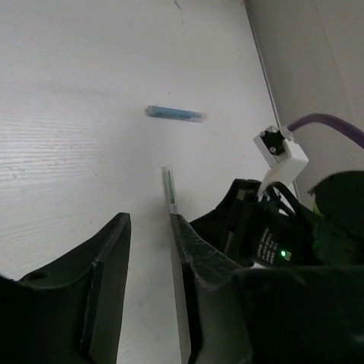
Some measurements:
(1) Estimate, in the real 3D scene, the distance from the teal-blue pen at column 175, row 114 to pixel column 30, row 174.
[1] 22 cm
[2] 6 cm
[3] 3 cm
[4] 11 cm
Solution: [1]
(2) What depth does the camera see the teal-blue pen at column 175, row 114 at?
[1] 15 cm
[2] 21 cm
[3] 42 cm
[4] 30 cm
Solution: [3]
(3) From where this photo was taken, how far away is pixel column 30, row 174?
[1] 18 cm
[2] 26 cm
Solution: [2]
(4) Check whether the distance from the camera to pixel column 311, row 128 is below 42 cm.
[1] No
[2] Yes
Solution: [1]
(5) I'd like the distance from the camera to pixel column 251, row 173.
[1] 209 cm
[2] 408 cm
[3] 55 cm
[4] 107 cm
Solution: [3]
